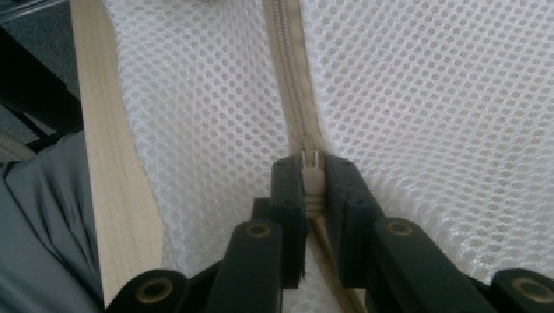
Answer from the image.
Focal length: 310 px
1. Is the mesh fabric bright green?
No, the mesh fabric is white.
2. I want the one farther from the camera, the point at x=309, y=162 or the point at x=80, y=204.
The point at x=80, y=204 is farther.
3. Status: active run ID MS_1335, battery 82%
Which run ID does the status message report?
MS_1335
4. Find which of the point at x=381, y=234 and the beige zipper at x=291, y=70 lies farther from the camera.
Looks like the beige zipper at x=291, y=70.
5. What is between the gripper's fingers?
The slider of a beige zipper is between the gripper's fingers.
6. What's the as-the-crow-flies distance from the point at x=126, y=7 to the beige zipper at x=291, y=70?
My estimate is 7.3 cm.
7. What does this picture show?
A dark gripper is at a zipper on white mesh fabric, which lies on a light wooden surface.
